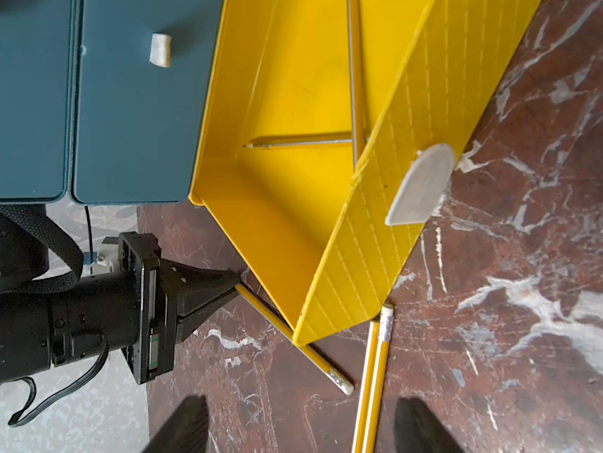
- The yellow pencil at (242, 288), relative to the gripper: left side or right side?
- Left.
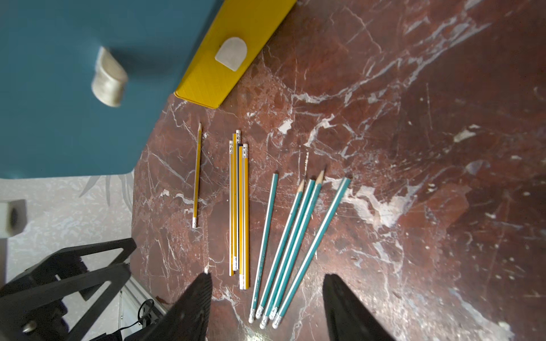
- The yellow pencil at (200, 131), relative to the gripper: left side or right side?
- Left.
